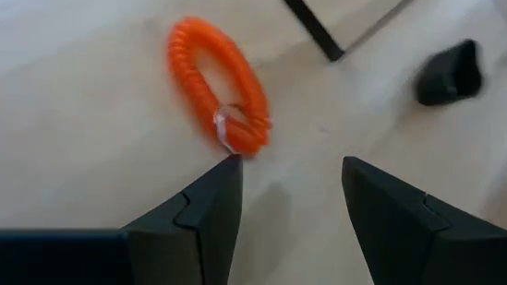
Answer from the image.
In the left-right direction, the orange coil located at (193, 35) is displaced from the claw by 0.041 meters left.
The approach depth from the fingertips to the orange coil located at (193, 35) is about 0.035 meters.
Going by the hand-eye camera, the hand must shift toward the orange coil located at (193, 35) up.
